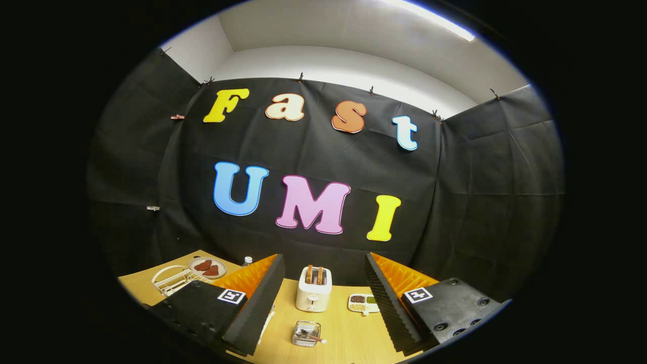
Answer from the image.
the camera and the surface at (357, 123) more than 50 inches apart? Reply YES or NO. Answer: NO
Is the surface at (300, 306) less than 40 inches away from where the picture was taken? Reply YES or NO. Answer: YES
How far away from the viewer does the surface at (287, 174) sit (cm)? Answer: 79.9 centimeters
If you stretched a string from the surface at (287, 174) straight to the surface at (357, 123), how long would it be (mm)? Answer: 499 millimeters
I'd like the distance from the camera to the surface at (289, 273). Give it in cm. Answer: 77.4 centimeters
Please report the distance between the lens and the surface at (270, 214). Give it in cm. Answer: 78.3 centimeters
